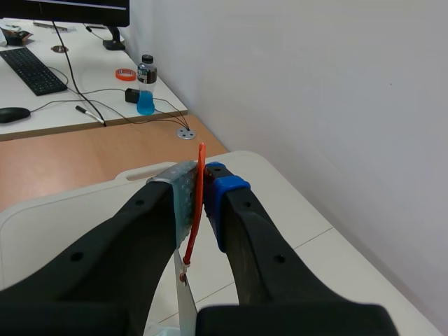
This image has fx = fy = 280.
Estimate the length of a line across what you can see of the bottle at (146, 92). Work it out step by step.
True size ≈ 22.5 cm
Opposite edges: (146, 114), (147, 55)
Size in the image = √((147 - 146)² + (114 - 55)²) = 59 px
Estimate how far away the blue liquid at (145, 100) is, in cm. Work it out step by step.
True size ≈ 9.1 cm
Opposite edges: (145, 91), (145, 115)
Size in the image = 115 - 91 = 24 px
Distance = focal length · true size / size in the image = 280 · 9.1 / 24 = 106.2 cm
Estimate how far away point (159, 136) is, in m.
1.013
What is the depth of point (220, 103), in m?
1.005
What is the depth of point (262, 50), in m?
0.778
